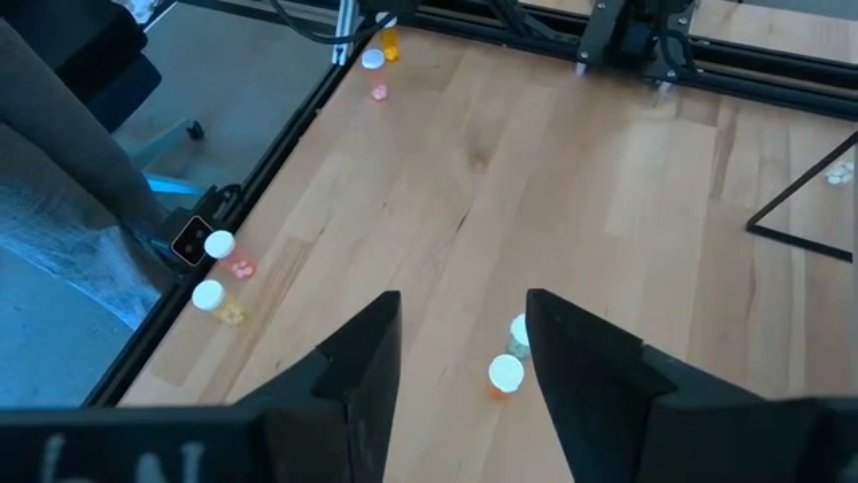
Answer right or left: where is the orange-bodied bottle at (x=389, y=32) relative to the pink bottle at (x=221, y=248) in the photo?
right
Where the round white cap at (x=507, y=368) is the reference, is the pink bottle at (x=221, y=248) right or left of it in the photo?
left
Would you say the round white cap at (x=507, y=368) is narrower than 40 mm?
yes
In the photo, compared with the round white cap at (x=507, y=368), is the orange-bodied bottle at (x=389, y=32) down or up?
up
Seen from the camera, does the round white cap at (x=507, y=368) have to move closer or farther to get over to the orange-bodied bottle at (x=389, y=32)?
farther
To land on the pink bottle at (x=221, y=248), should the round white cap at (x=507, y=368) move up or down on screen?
up
